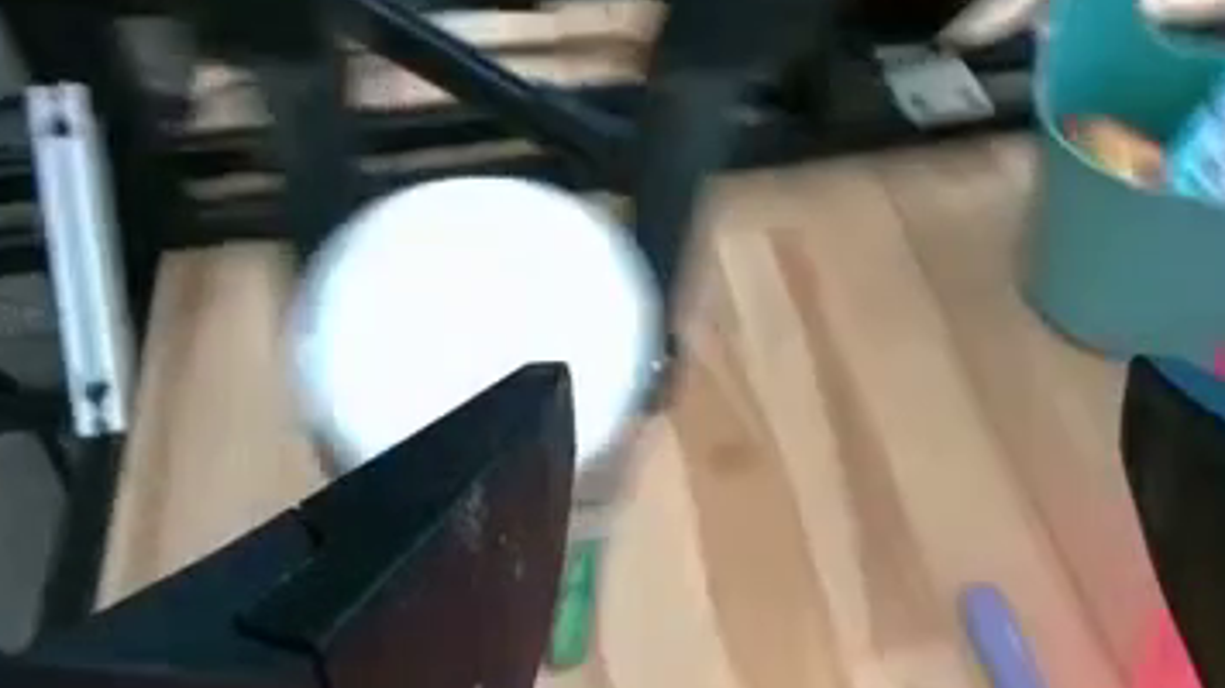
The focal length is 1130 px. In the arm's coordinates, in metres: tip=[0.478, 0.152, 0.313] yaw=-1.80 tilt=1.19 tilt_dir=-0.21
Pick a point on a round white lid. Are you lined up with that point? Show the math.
Round white lid: pixel (480, 276)
Where the gripper would land, going straight down: below the picture
Error right in the picture ≈ -0.050 m
Error up in the picture ≈ 0.039 m
Picture right, in the arm's axes = (cos(yaw), sin(yaw)) = (cos(-1.80), sin(-1.80)) = (-0.227, -0.974)
Picture up, in the arm's axes = (-sin(yaw), cos(yaw)) = (0.974, -0.227)
Move = error right × picture right + error up × picture up = -0.050 × (-0.227, -0.974) + 0.039 × (0.974, -0.227) = (0.049, 0.040) m
Target = tip + move = (0.478, 0.152) + (0.049, 0.040) = (0.527, 0.192) m
Distance to move = √(0.049² + 0.040²) = 0.063 m
Lined up (within 0.02 m)? 0.063 ≥ 0.02, so no
